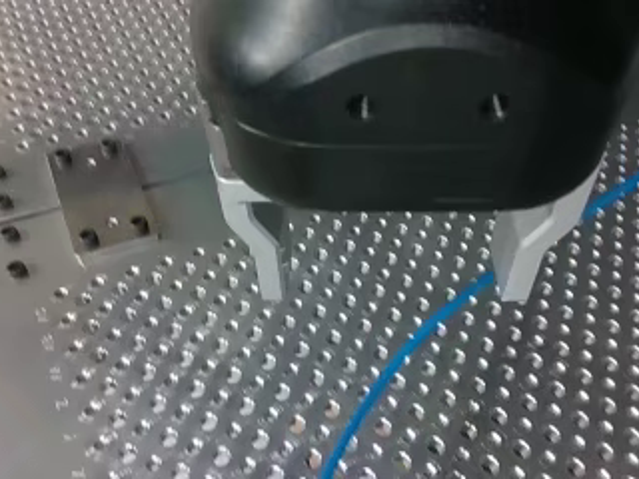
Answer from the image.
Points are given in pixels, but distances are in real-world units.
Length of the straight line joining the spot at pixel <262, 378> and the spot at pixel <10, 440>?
I'd say 124 mm.
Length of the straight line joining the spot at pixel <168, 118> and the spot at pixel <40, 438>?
I'd say 254 mm.
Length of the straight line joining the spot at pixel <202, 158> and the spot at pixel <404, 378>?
I'd say 217 mm.
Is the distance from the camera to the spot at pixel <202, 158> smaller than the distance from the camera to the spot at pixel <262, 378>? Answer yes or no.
no
